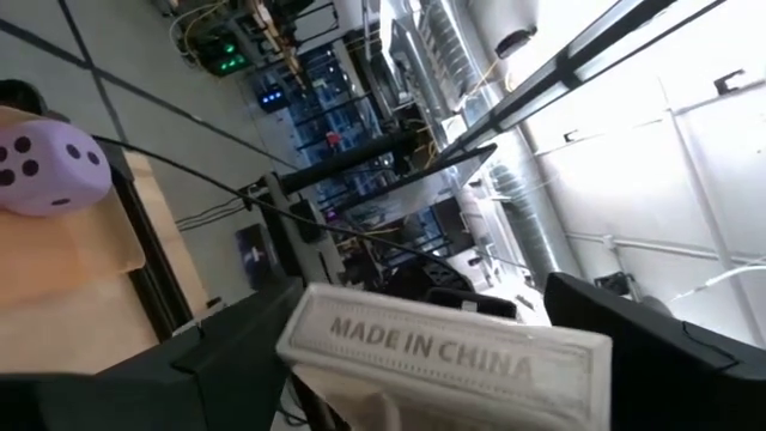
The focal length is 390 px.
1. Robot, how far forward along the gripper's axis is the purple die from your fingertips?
285mm
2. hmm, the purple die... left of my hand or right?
Left
